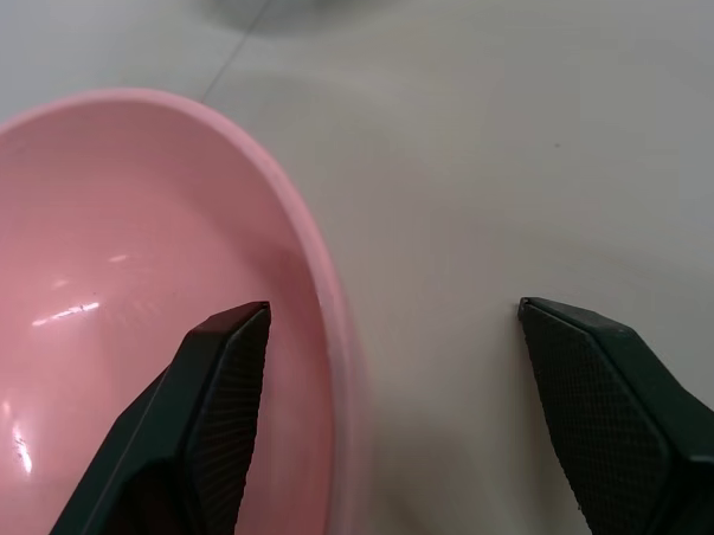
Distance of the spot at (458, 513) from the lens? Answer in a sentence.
Relative to the camera, the spot at (458, 513) sits at a depth of 0.094 m.
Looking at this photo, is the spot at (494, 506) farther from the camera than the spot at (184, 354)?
Yes.
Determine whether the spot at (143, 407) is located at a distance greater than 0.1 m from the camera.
No.
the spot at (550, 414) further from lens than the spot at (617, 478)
Yes.
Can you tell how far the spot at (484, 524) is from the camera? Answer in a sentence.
The estimated depth of the spot at (484, 524) from the camera is 0.092 m.
